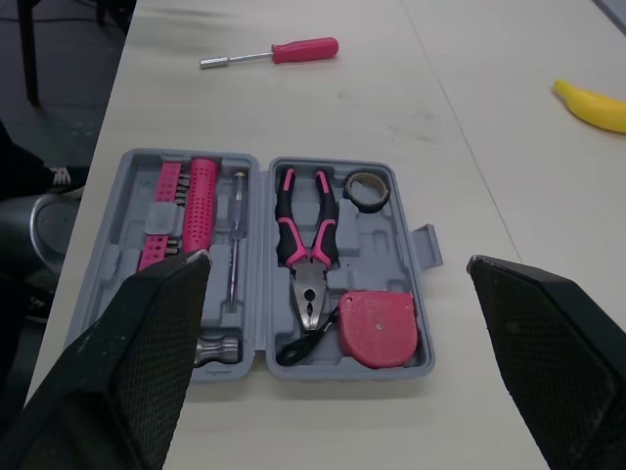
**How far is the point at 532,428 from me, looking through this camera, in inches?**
~3.0 inches

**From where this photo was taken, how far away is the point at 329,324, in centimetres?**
~27.9 centimetres

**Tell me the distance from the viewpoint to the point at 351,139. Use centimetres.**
~41.0 centimetres

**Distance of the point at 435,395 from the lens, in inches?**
~10.7 inches

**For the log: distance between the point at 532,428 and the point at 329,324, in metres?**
~0.208 metres

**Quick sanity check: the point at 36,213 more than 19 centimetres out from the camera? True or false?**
True

